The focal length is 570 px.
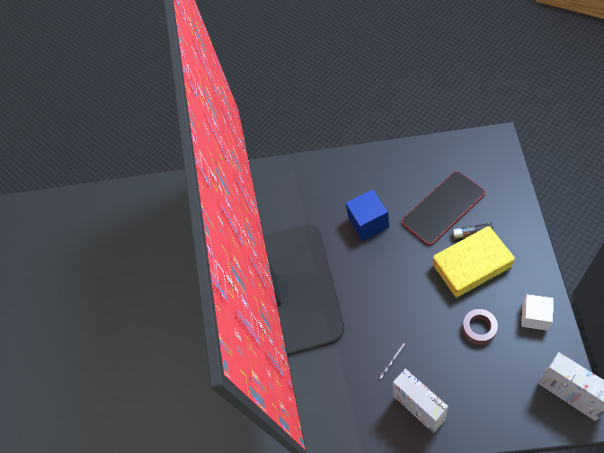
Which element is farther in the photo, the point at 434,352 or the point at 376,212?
the point at 376,212

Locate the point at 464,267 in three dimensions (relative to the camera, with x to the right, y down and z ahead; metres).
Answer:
(0.253, 0.064, 0.876)

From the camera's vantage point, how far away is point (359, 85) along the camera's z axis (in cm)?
241.1

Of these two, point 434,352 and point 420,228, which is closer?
point 434,352

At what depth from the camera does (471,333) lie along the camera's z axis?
84.1 cm

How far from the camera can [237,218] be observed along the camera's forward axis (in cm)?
64.1

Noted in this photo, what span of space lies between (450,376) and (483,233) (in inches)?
9.13

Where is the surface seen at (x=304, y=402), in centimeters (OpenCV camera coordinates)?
(0.4, 26.4, 85.4)

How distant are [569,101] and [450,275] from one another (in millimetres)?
1655

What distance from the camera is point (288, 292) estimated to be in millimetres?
937

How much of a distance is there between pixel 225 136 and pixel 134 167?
178.0 cm

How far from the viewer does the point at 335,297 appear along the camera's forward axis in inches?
36.12

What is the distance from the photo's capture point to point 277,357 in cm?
65.8

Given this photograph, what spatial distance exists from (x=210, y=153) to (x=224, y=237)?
0.100 meters

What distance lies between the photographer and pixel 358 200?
37.42 inches

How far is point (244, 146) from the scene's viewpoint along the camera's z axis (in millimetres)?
904
